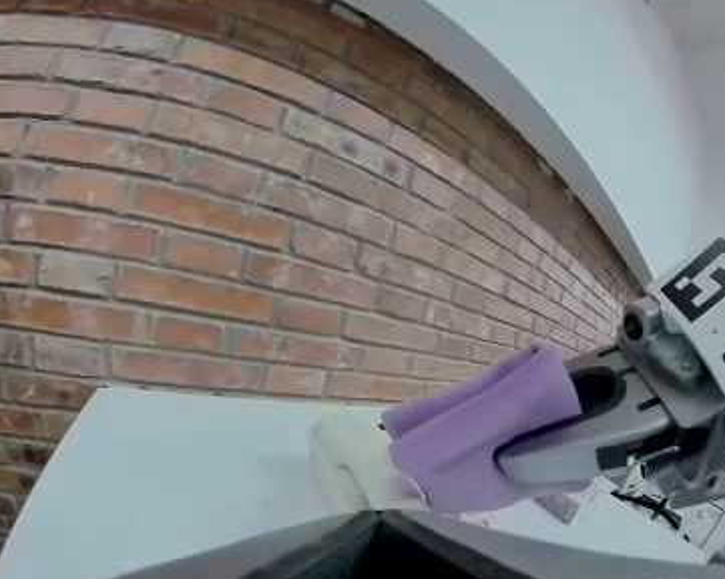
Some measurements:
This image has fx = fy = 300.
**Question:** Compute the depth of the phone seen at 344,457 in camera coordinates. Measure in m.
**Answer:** About 0.231 meters from the camera.

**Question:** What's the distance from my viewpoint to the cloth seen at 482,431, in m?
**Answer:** Roughly 0.154 meters.

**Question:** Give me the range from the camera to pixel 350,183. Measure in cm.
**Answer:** Roughly 52.8 centimeters.

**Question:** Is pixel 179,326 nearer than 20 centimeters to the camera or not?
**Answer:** No

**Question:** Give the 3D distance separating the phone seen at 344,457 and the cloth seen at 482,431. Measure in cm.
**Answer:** About 13.2 centimeters apart.

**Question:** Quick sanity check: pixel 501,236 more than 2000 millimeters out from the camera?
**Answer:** No

